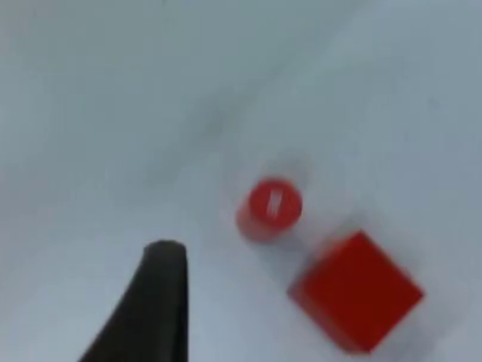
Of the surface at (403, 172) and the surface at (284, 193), the surface at (284, 193) is higher.
